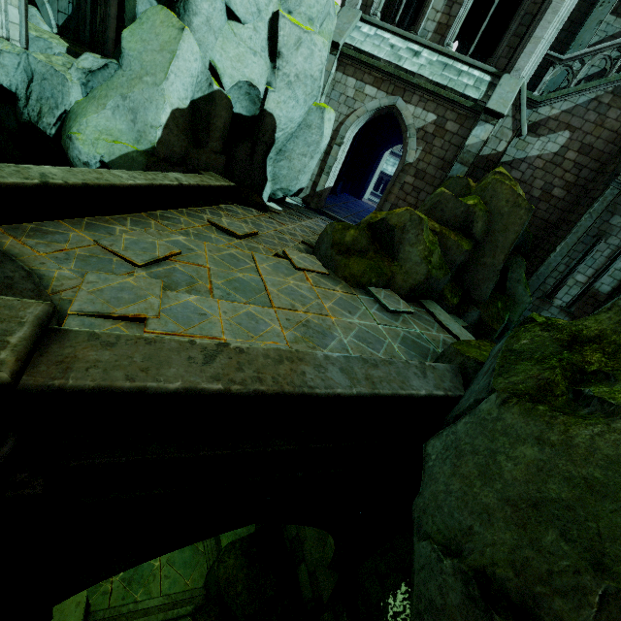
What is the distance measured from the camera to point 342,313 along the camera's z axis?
22.4 feet

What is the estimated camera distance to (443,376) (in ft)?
16.1

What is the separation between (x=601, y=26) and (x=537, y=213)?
7732 mm

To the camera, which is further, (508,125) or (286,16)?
(508,125)

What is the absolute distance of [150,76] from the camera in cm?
814

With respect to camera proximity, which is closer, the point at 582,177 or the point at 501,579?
the point at 501,579

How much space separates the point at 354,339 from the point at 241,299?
91.3 inches

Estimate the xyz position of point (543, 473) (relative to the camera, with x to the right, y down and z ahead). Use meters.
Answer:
(1.79, 1.25, 2.38)

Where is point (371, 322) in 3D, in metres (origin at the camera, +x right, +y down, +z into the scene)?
(1.38, 0.28, 7.07)

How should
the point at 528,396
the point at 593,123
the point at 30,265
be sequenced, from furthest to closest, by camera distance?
the point at 593,123, the point at 30,265, the point at 528,396

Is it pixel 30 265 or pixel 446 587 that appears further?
pixel 30 265

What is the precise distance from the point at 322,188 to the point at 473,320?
890 cm

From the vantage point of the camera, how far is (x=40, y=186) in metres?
4.97

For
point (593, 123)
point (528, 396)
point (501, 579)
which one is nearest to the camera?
point (501, 579)

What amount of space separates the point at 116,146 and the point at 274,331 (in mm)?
7466

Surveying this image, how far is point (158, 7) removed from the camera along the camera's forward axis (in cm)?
819

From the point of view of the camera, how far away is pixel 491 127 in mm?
11688

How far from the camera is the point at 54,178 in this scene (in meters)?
5.29

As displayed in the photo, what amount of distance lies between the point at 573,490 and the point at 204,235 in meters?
7.69

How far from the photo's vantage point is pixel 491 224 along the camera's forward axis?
1055 centimetres

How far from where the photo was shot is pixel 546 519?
2.17 m

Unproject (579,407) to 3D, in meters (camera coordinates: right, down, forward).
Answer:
(2.41, 0.86, 2.77)

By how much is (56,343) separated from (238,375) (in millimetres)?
1580
